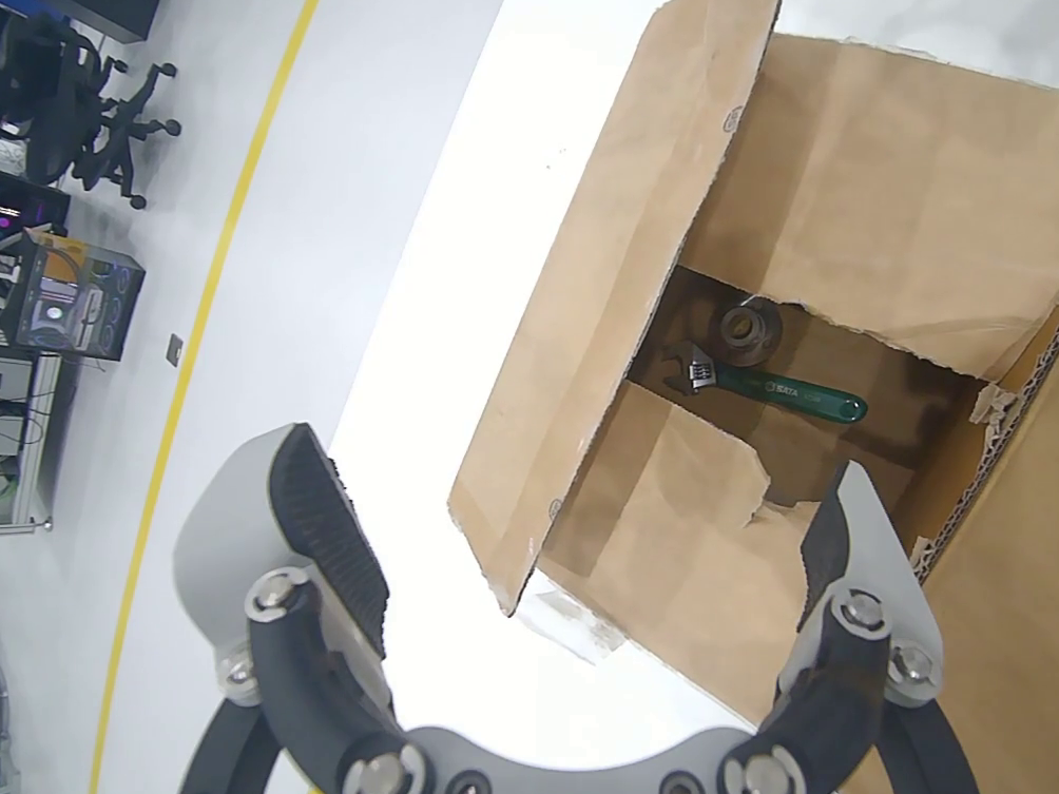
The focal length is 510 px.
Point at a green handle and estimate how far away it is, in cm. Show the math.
Position in the image: (797, 395)
Opposite edges: (716, 375), (865, 413)
Size in pixels = √((865 − 716)² + (413 − 375)²) = 154 px
Actual size ≈ 10.7 cm
Distance from the camera = focal length × actual size ÷ size in pixels = 510 × 10.7 ÷ 154 = 35.4 cm
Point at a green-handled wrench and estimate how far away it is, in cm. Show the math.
Position in the image: (699, 372)
Opposite edges: (679, 365), (856, 422)
Size in pixels = √((856 − 679)² + (422 − 365)²) = 186 px
Actual size ≈ 13.2 cm
Distance from the camera = focal length × actual size ÷ size in pixels = 510 × 13.2 ÷ 186 = 36.2 cm
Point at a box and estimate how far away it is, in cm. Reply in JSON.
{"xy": [1042, 279], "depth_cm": 19.7}
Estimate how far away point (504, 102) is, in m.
0.518
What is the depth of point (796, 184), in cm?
25.0
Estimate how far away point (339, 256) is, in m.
1.552
